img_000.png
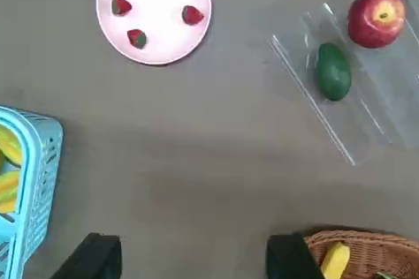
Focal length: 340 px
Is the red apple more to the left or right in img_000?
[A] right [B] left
[A] right
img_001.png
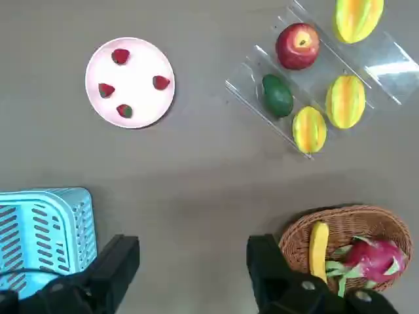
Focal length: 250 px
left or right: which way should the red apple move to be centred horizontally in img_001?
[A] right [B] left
[B] left
